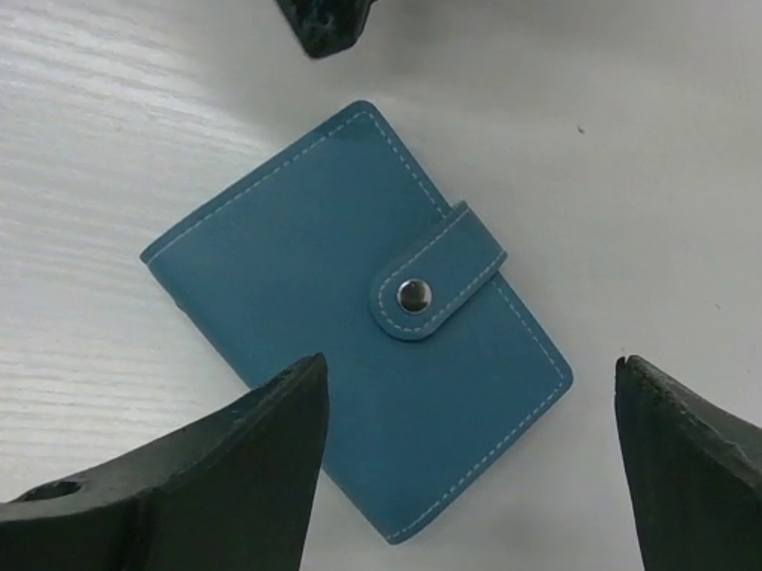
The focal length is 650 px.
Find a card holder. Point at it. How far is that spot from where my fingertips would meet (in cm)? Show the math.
Where the fingertips would meet: at (469, 367), depth ~ 15.0 cm
Card holder: at (326, 262), depth ~ 17.8 cm
Forward = object depth - fingertip depth = 17.8 - 15.0 = 2.8 cm
Right of the fingertips ~ -3.9 cm
Down from the fingertips ~ -2.5 cm
Straight-line distance = sqrt(forward**2 + right**2 + down**2) = sqrt(2.8**2 + (-3.9)**2 + (-2.5)**2) = 5.4 cm
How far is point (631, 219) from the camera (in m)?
0.223
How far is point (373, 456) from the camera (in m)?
0.179
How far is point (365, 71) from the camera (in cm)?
20.0
